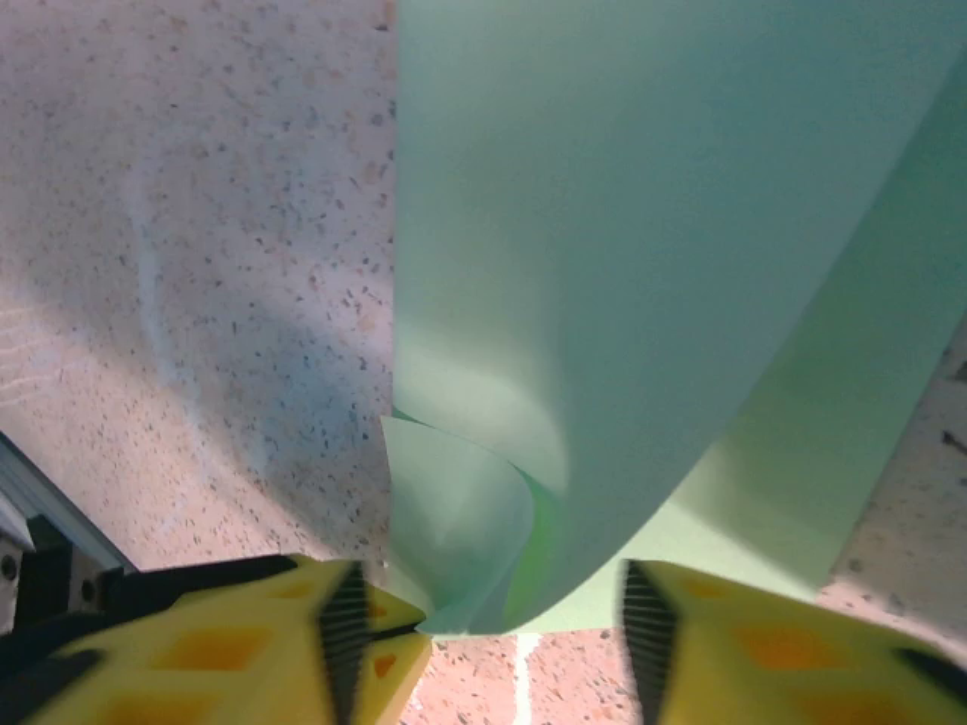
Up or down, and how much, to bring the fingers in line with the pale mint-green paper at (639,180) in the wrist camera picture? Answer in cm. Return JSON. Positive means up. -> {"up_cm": 5.8}
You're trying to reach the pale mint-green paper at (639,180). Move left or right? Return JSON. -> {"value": "right"}
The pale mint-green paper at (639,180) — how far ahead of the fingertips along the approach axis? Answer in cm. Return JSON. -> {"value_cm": 2.9}
